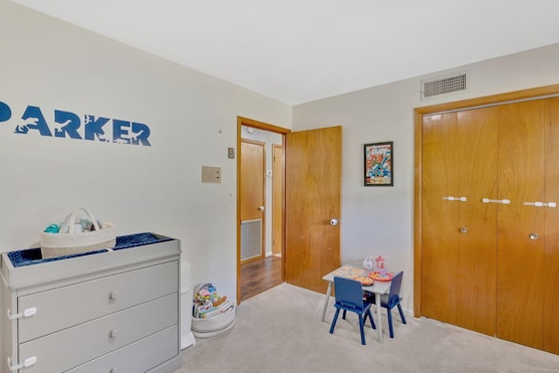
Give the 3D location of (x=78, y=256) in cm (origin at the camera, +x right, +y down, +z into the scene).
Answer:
(-111, 39, 155)

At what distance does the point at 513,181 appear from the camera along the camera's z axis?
209 cm

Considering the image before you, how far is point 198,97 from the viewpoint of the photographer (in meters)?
2.57

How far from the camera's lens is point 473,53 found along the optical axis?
6.82ft

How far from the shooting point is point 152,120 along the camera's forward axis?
228 cm

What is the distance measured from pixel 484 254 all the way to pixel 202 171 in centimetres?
267

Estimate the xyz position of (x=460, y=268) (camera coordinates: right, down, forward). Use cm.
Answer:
(167, 76, 235)

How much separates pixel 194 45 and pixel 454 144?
2.41 meters

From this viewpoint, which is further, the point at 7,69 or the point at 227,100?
the point at 227,100

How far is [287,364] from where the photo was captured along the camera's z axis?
197 cm

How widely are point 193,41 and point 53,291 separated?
183 centimetres

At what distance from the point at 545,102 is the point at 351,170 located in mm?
1713

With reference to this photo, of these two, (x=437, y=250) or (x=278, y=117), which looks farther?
(x=278, y=117)

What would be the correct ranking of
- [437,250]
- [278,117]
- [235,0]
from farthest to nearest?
1. [278,117]
2. [437,250]
3. [235,0]

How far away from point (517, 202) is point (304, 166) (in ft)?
7.02

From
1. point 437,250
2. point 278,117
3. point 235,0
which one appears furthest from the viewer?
point 278,117

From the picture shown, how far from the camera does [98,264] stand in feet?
5.27

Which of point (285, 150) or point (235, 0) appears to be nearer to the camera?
point (235, 0)

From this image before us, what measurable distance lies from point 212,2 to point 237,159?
5.00ft

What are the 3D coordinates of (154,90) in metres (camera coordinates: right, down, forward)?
(-1.04, -0.80, 2.29)

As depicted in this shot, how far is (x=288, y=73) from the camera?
8.46ft

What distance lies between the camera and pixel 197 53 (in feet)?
7.38

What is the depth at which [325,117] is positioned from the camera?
3260 millimetres
